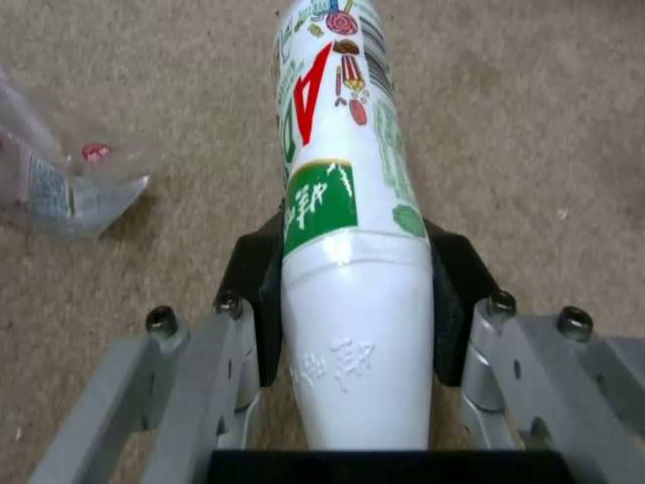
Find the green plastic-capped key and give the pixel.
no green plastic-capped key visible

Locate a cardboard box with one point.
not in frame

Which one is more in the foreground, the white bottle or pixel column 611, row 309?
white bottle

